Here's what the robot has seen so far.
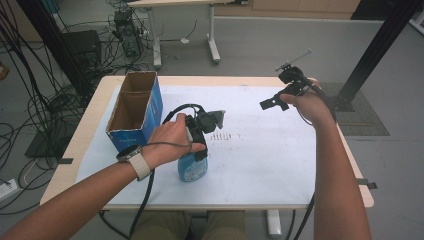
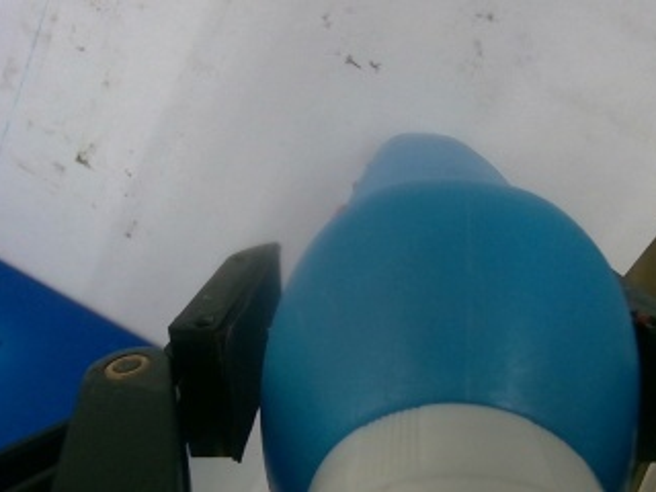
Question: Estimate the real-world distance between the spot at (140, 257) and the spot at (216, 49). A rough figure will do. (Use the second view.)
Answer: 115 mm

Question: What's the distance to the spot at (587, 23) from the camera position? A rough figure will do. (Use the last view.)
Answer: 185 mm

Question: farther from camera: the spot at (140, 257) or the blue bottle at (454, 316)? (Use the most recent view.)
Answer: the spot at (140, 257)

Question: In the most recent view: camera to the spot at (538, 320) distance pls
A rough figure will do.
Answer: 60 mm

